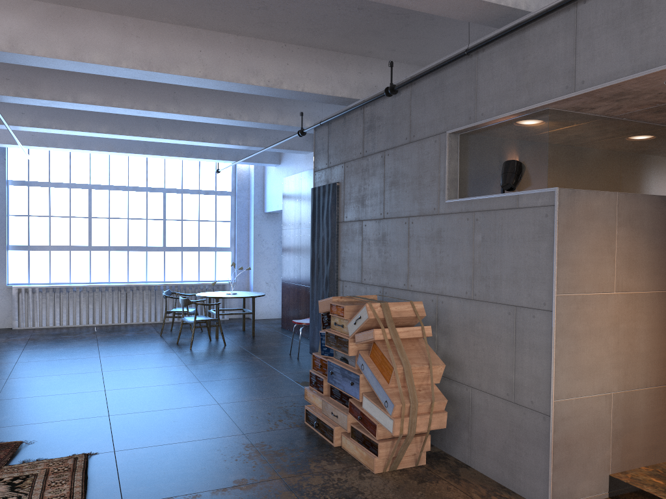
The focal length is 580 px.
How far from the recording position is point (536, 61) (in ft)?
12.8

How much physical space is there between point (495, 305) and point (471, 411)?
0.91 meters

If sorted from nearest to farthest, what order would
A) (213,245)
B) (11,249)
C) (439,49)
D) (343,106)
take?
1. (439,49)
2. (343,106)
3. (11,249)
4. (213,245)

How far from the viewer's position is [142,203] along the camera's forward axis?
1278 centimetres

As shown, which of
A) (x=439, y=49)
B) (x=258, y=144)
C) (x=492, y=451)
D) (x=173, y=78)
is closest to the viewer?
(x=492, y=451)

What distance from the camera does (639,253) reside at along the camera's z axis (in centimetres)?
410

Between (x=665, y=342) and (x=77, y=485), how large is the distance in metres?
4.37

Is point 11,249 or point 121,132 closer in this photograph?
point 121,132

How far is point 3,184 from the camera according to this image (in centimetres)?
1153

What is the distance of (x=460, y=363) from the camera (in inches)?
185

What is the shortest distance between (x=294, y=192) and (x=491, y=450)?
7951mm

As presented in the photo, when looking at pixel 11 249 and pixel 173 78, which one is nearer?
pixel 173 78

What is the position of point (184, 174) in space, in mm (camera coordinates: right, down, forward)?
(-3954, -2002, 13148)

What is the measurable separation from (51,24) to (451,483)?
535 cm

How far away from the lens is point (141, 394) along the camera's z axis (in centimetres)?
667

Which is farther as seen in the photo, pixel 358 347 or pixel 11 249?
pixel 11 249

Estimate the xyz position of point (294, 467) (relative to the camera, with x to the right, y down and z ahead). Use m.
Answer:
(-0.50, 1.61, 4.52)

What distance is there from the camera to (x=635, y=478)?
3.98 metres

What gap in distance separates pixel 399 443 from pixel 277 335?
6.89 m

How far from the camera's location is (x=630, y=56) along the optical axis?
3.24 m

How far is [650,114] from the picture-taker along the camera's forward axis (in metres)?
4.11

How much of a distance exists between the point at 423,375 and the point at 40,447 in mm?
3300

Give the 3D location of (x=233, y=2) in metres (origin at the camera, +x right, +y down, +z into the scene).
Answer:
(-1.14, -2.38, 5.27)
